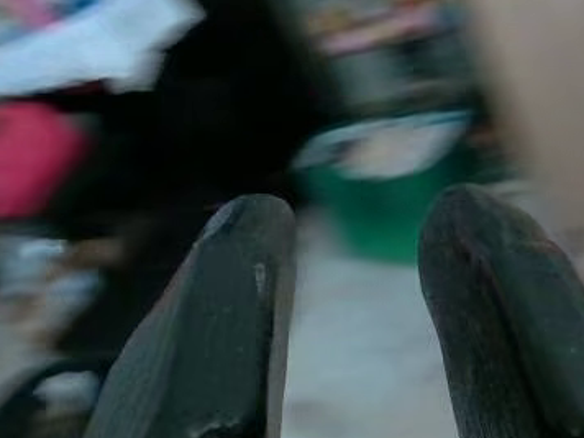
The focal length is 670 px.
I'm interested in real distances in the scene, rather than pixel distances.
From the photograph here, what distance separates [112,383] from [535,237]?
5.0 cm

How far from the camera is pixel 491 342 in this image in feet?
0.24

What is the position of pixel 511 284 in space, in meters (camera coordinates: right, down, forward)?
(0.023, 0.007, 0.071)

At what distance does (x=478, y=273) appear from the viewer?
76mm

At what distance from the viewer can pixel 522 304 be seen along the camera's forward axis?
68 millimetres

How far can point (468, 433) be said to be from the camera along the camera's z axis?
8.6cm

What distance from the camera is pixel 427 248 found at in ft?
0.33

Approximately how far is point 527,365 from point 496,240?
0.71 inches

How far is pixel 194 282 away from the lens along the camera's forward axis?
0.241 feet

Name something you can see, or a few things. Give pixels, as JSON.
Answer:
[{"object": "tan panel", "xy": [556, 27]}, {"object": "pale floor", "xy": [342, 420]}, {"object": "green container", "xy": [394, 176]}]

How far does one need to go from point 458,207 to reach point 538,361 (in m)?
0.03

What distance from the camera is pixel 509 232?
78mm

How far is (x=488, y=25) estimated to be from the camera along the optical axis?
0.98 metres

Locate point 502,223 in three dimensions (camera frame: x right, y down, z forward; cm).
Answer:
(2.5, 0.1, 8.0)
